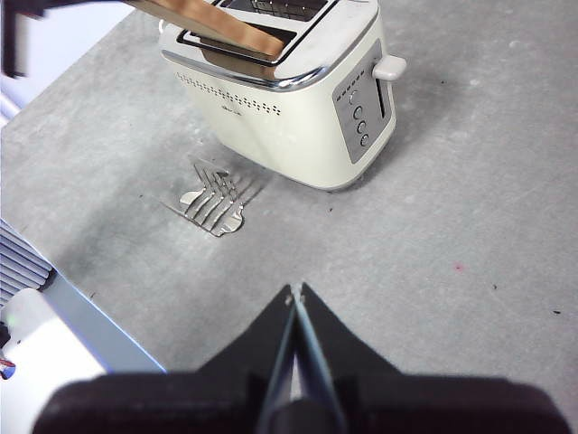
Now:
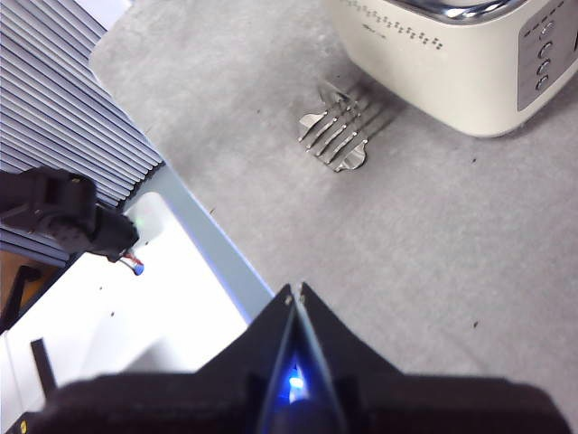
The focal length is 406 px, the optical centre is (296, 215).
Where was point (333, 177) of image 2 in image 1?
[215, 242]
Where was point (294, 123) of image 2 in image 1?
[176, 201]
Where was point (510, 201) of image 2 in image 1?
[362, 236]
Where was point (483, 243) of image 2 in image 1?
[347, 274]
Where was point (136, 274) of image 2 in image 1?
[5, 378]
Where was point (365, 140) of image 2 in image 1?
[241, 206]
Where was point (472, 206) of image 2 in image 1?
[334, 246]
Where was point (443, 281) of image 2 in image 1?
hidden
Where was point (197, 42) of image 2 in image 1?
[79, 145]
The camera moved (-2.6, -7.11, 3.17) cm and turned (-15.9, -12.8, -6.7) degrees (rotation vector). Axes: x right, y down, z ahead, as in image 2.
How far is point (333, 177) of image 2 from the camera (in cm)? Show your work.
Match in image 1: (215, 242)
Lens distortion: small
Corrected for the turn = (215, 242) rotated by (15.9, 12.8, 6.7) degrees = (310, 124)
Parallax in y = 124 - 177 = -53 px
Pixels from centre = 124 - 215 = -91 px
Depth = (focal length × move down - pixels from centre × move ahead) / parallax = (406 × (-7.11) - (-91) × 3.17) / (-53) = (-2886.66 - (-288.47)) / (-53) = -2598.19 / (-53) = 49.0 cm
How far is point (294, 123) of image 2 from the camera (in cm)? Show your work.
Match in image 1: (176, 201)
Lens distortion: small
Corrected for the turn = (176, 201) rotated by (15.9, 12.8, 6.7) degrees = (276, 78)
Parallax in y = 78 - 123 = -45 px
Pixels from centre = 78 - 215 = -137 px
Depth = (focal length × move down - pixels from centre × move ahead) / parallax = (406 × (-7.11) - (-137) × 3.17) / (-45) = (-2886.66 - (-434.29)) / (-45) = -2452.37 / (-45) = 54.5 cm
